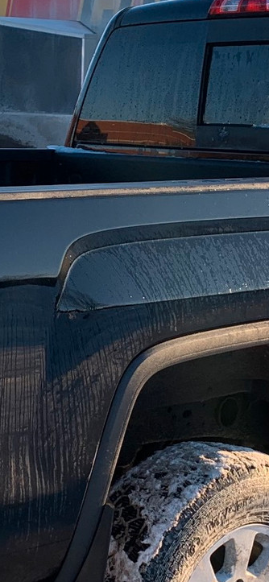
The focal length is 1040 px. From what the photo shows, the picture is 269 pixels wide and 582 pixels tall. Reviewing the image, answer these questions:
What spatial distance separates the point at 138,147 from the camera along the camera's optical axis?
400cm

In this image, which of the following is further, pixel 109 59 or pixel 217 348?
pixel 109 59

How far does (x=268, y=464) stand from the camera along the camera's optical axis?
2531mm

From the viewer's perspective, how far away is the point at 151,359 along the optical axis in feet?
7.33

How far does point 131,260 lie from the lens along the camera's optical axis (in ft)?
7.27

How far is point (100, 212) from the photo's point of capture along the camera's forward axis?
7.18 feet

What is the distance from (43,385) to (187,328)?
15.7 inches

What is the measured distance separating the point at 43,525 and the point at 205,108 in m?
2.13

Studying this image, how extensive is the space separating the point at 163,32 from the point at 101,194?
2014mm

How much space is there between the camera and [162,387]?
2575 mm

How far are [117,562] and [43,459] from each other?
1.18ft

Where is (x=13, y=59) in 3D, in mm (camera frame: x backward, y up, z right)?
(-18979, 4111, -2156)

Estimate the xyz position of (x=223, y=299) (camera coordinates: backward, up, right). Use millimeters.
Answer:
(-2375, -21, 202)

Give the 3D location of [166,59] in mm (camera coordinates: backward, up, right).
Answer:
(-3998, 867, 120)

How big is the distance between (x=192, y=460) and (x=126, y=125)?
1936mm

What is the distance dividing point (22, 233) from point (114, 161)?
73.3 inches

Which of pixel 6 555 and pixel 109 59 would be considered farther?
pixel 109 59

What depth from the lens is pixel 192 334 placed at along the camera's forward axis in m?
2.33

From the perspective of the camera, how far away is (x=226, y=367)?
2710 mm

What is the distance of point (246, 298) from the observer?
242 cm

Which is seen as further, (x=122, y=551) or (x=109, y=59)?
(x=109, y=59)
